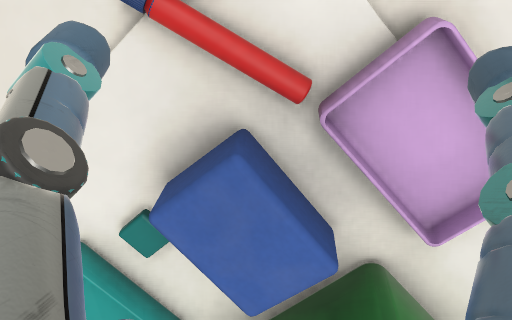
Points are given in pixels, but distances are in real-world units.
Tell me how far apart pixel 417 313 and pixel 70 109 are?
308 millimetres

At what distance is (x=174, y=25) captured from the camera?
0.774 ft

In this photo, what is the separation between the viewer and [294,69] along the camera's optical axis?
0.819 ft

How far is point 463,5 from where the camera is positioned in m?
0.24

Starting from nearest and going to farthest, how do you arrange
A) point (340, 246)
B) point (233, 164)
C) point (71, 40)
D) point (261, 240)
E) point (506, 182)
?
point (506, 182) < point (71, 40) < point (233, 164) < point (261, 240) < point (340, 246)

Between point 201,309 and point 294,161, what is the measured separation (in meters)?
0.17

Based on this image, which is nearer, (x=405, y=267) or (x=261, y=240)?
(x=261, y=240)

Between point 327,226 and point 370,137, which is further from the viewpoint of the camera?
point 327,226

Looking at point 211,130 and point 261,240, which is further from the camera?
point 211,130

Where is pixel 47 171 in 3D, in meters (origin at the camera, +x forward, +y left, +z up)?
(0.060, 0.031, -0.002)

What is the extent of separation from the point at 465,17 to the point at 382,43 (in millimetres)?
51

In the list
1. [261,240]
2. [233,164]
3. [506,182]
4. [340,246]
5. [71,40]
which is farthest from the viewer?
[340,246]

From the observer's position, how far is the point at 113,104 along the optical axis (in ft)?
0.92

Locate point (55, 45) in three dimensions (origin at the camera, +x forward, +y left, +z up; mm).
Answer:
(84, 42, 24)

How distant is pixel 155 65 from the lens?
0.868 feet

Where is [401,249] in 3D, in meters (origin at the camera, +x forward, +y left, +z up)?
(0.314, -0.113, -0.070)

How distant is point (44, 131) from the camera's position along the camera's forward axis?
2.54 inches

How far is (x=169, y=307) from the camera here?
36.2cm

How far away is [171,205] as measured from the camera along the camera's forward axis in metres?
0.25

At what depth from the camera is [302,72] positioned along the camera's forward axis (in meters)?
0.26

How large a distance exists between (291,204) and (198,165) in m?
0.07

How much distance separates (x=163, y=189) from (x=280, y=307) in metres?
0.15

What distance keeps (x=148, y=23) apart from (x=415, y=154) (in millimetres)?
195
